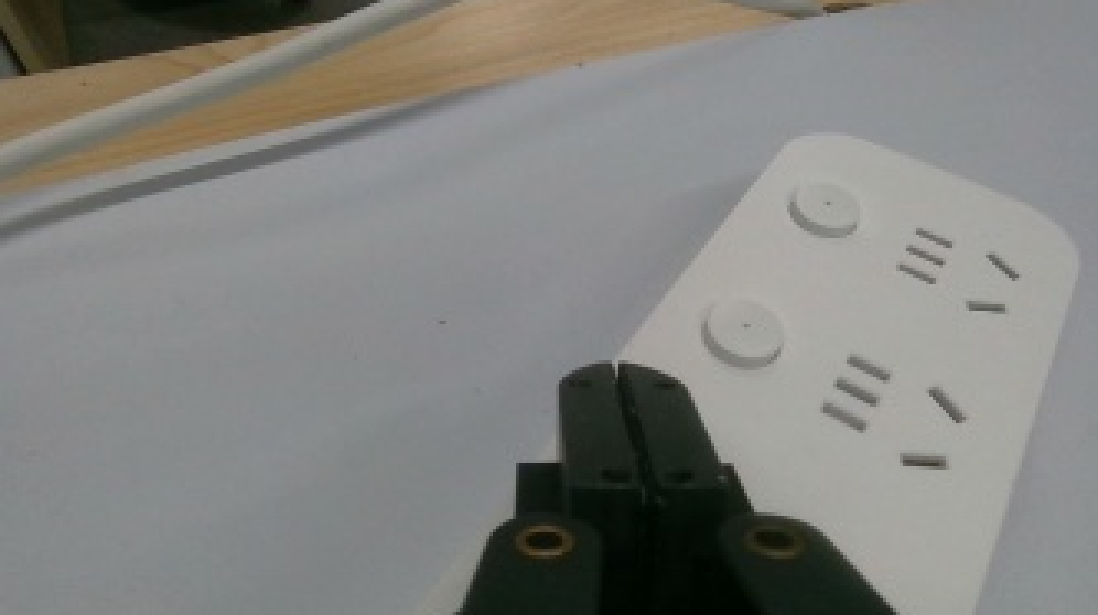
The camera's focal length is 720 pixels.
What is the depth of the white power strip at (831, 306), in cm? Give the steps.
Physical size ~ 6.9 cm
Opposite edges: (724, 222), (1019, 456)
Size in the image = sqrt((1019 - 724)**2 + (456 - 222)**2) = 377 px
Depth = focal length * physical size / size in the image = 720 * 6.9 / 377 = 13.2 cm
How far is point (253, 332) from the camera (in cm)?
16.7
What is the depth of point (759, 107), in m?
0.228
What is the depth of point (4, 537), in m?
0.136
